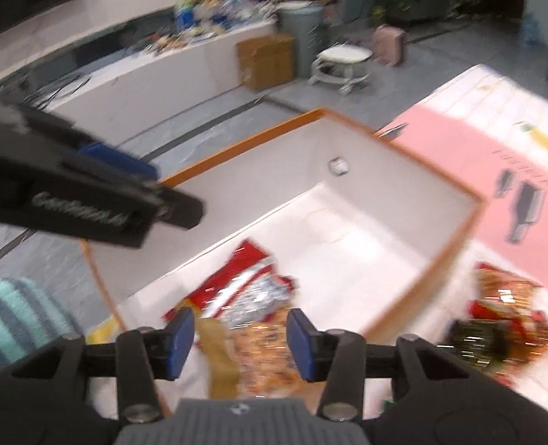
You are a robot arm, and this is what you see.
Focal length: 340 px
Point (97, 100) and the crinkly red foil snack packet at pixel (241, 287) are 1.27 m apart.
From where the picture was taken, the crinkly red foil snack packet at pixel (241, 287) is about 0.31 m away.
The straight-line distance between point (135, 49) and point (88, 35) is 0.27 m.
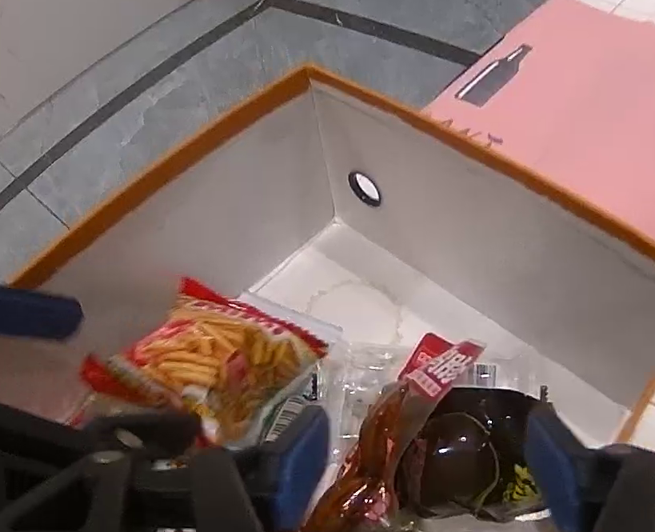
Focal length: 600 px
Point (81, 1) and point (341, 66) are 0.65 m apart.
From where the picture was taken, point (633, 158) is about 0.37 m away.
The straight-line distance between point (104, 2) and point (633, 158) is 1.30 m.
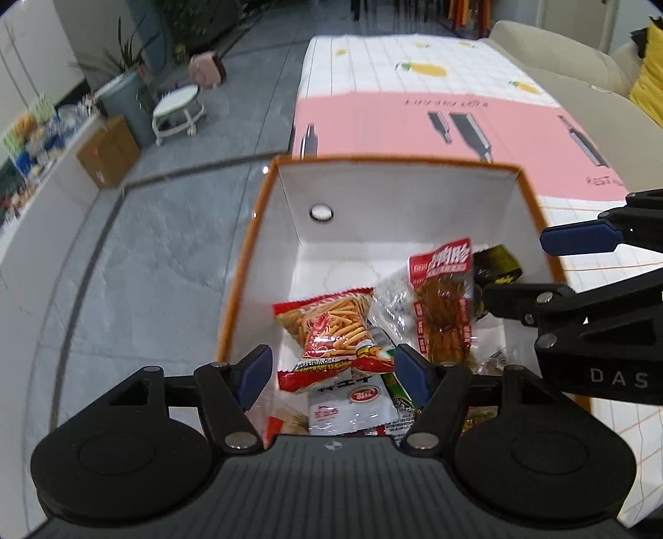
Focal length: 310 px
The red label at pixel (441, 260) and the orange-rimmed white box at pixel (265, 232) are 0.13 m apart.
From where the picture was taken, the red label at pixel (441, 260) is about 0.23 m away.
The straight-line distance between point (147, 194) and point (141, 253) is 0.32 m.
